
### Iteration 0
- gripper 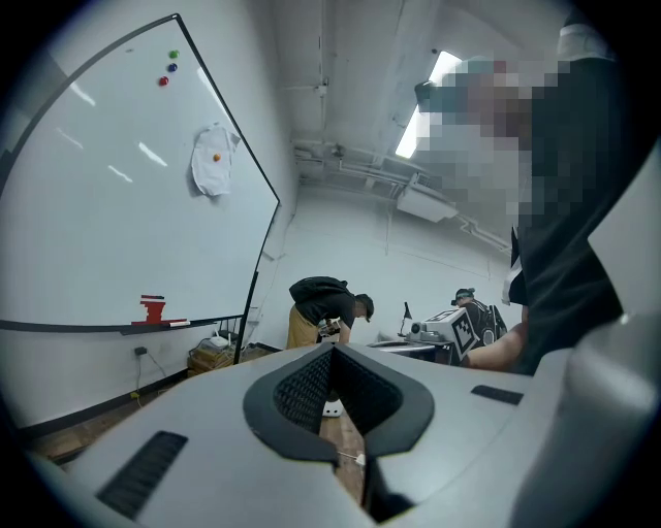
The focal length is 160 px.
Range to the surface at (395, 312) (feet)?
8 ft
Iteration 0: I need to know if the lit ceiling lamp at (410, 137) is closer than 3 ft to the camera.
no

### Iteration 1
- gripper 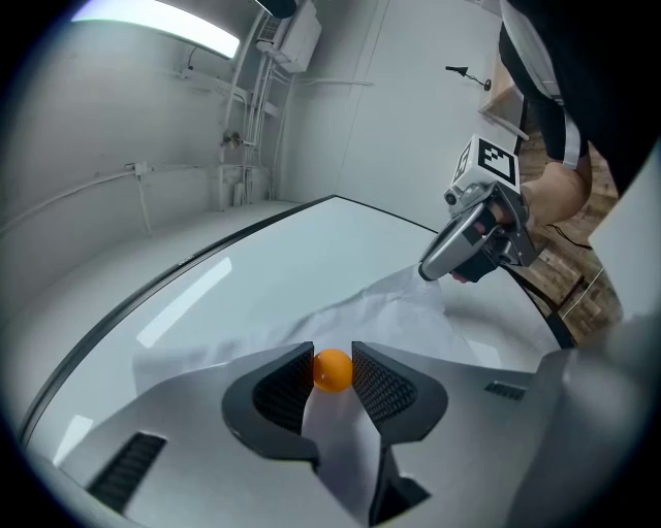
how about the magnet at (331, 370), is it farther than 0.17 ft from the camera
yes
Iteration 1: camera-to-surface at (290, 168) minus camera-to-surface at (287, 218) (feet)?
6 ft
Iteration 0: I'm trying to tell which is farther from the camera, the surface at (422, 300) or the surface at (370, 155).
the surface at (422, 300)
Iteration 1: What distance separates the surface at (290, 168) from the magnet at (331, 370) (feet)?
8 ft
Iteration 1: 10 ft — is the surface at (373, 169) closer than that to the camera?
yes
